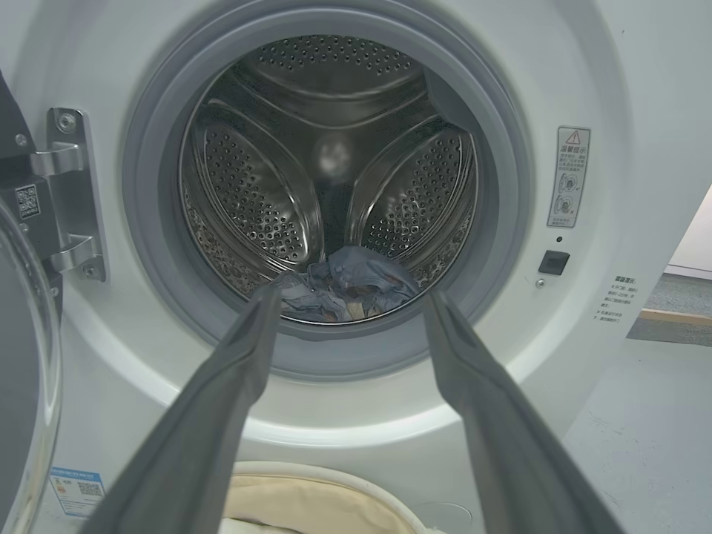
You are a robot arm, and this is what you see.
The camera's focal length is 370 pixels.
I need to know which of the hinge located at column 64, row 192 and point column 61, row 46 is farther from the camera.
The hinge located at column 64, row 192
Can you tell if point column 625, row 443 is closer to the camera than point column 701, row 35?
No
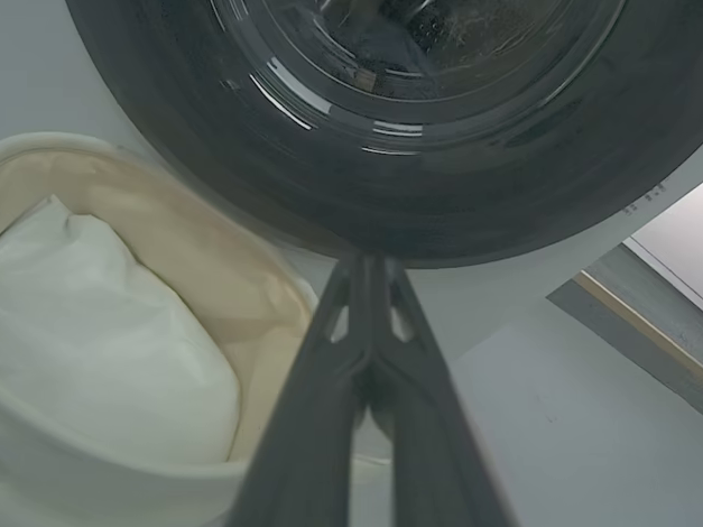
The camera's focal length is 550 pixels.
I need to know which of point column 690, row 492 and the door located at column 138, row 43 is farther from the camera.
Point column 690, row 492
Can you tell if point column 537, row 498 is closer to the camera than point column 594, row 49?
No
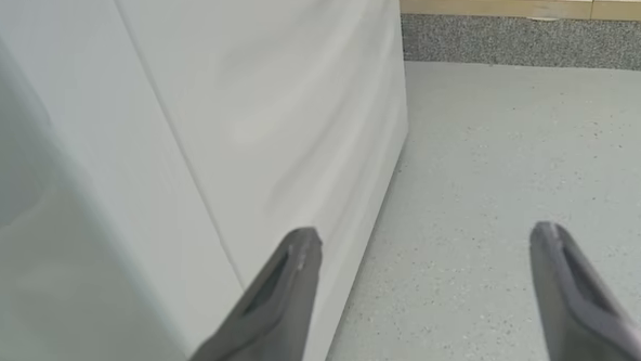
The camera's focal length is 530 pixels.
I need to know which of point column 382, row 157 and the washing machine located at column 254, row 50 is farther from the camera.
Point column 382, row 157
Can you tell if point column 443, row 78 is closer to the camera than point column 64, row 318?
No
